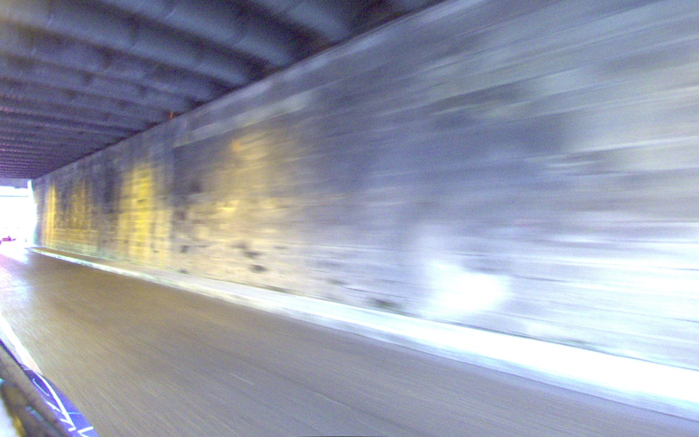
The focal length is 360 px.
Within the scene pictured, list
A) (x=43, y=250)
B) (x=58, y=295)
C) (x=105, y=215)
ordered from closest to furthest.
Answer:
(x=58, y=295) < (x=105, y=215) < (x=43, y=250)

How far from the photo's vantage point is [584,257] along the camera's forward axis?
3.64 meters

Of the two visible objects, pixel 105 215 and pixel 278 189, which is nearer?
pixel 278 189

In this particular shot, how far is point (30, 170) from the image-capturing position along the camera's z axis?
70.2 feet

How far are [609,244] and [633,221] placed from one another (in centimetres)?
28

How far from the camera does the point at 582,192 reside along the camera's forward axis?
3.68m

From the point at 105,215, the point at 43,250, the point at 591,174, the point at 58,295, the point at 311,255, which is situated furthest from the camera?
the point at 43,250

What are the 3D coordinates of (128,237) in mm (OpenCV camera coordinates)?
(-7260, 650, 12239)

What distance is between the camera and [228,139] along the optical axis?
324 inches

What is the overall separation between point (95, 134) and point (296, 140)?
1121 centimetres

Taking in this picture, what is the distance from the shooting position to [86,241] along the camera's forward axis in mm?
15770

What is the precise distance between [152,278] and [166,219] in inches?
68.4

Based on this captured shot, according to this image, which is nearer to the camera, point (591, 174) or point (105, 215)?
point (591, 174)

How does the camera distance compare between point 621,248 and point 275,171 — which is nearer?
point 621,248

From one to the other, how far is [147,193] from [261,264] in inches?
246

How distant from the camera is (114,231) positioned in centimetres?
1327

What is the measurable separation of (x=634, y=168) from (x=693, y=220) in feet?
2.04

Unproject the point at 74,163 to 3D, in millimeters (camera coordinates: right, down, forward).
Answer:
(-13068, -2531, 17604)

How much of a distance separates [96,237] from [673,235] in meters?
17.4

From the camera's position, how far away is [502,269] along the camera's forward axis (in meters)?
4.09

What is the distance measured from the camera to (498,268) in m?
4.16

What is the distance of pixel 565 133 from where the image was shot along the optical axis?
378 cm

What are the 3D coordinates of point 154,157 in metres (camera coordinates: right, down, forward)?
(-5.74, -1.74, 10.99)
